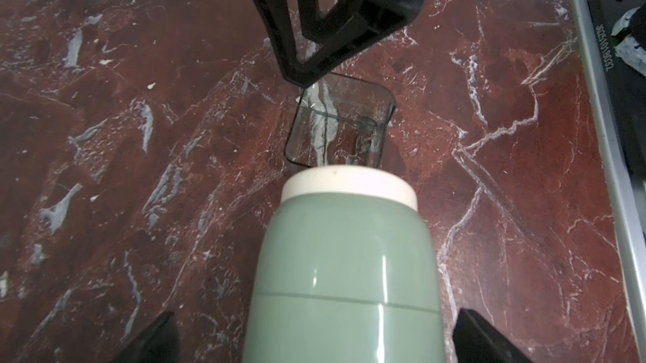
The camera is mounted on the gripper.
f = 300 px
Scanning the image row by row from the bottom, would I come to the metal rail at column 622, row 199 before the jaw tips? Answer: no
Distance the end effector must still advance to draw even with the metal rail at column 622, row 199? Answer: 8.6 cm
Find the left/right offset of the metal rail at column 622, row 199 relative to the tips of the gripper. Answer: right: 18.4 cm
